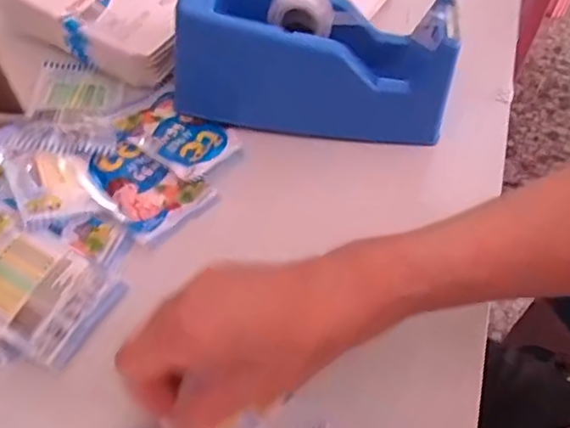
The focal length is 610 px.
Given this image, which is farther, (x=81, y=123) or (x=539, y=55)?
(x=539, y=55)

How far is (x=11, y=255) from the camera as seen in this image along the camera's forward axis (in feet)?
1.27

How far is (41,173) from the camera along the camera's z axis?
0.42m

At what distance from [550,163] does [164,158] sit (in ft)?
3.65

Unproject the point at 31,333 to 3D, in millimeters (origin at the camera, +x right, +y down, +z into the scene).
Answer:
(-147, 69, 371)

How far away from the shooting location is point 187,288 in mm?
307

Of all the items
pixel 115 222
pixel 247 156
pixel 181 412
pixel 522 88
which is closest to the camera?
pixel 181 412

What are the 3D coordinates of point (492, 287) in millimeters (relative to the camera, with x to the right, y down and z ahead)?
(108, 38, 314)

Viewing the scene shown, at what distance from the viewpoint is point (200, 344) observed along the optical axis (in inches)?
11.69

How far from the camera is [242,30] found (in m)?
0.41

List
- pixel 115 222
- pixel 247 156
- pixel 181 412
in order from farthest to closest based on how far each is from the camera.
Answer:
pixel 247 156 → pixel 115 222 → pixel 181 412

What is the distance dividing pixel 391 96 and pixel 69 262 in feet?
0.80

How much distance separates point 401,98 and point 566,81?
123.0cm

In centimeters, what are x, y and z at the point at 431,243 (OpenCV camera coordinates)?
(7.7, 1.5, 31.6)

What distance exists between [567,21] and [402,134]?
140.0 cm

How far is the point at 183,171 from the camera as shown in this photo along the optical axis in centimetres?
43.9

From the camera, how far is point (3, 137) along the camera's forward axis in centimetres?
43.3

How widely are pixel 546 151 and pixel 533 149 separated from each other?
0.03 m

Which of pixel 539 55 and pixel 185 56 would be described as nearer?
pixel 185 56

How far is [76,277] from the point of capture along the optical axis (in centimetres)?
38.8

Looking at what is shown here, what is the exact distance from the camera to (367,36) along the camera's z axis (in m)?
0.45

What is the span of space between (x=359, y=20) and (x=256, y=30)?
84 millimetres
